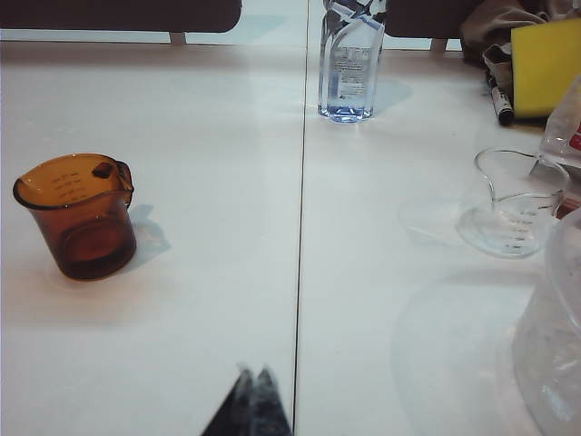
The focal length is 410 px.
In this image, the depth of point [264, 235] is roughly 0.30 metres.
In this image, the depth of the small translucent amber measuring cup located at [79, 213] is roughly 0.23 metres.
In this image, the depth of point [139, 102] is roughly 0.48 metres.
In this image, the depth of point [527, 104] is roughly 0.43 metres.
